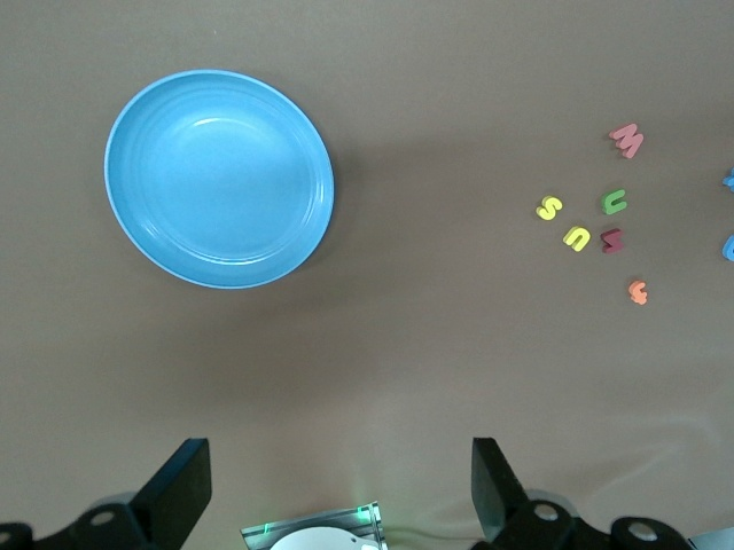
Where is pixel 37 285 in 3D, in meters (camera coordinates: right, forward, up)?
(-0.327, 0.432, -0.006)

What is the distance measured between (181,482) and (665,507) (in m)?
0.863

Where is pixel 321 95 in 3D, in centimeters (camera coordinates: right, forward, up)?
(-4.4, 39.8, 16.6)

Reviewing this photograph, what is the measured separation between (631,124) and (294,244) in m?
0.363

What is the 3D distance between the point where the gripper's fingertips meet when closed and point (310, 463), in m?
0.453

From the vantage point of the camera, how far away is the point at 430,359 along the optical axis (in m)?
0.535

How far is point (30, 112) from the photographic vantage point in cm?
37.2

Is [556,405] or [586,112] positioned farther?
[556,405]

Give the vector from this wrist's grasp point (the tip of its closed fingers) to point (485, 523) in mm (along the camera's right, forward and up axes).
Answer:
(45, -33, -10)

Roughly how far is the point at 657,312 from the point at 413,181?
1.199 feet

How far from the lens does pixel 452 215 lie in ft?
1.520

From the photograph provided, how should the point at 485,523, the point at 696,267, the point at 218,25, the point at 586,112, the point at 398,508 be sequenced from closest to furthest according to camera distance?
the point at 485,523 < the point at 218,25 < the point at 586,112 < the point at 696,267 < the point at 398,508

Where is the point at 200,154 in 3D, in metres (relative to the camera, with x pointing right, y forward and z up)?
(-0.154, 0.399, 0.114)

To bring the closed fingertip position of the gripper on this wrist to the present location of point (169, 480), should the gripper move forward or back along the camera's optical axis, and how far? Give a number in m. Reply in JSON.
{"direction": "back", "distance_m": 0.043}

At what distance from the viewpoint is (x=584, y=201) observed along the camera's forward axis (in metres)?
0.478

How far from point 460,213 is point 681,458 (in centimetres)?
56.0

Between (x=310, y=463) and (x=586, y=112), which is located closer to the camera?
(x=586, y=112)

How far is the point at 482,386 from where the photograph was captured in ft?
1.848

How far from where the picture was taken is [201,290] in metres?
0.458

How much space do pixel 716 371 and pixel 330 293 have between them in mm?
551

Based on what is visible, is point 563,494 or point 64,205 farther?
point 563,494

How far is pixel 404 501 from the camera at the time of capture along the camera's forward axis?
63.0 centimetres

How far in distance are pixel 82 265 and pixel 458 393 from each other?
44.3 cm

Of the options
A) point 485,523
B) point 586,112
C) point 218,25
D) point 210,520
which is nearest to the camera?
point 485,523

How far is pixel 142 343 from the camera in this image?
473 mm

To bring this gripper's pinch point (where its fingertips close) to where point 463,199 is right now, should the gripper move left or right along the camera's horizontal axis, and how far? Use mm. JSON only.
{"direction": "right", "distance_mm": 106}

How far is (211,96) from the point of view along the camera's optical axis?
14.95 inches
